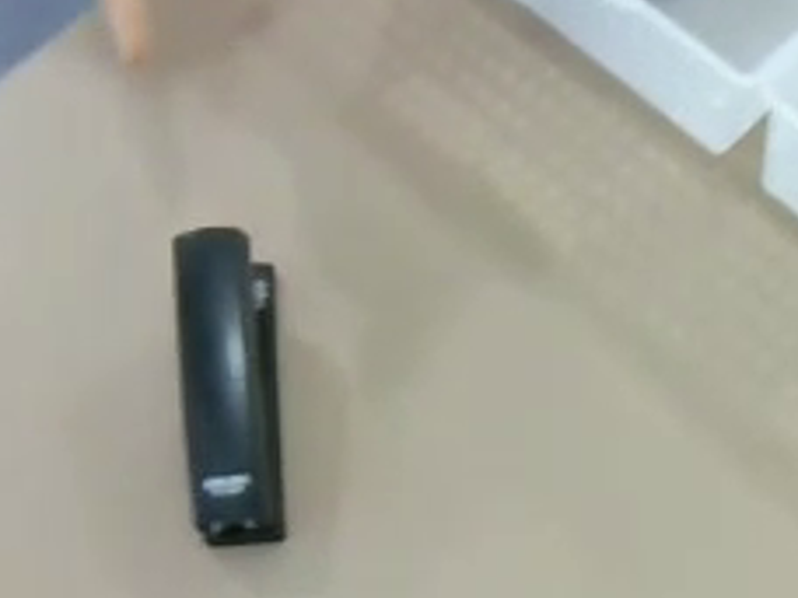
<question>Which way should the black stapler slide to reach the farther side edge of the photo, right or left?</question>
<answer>Right.</answer>
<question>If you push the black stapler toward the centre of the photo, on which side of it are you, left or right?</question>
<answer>Left.</answer>
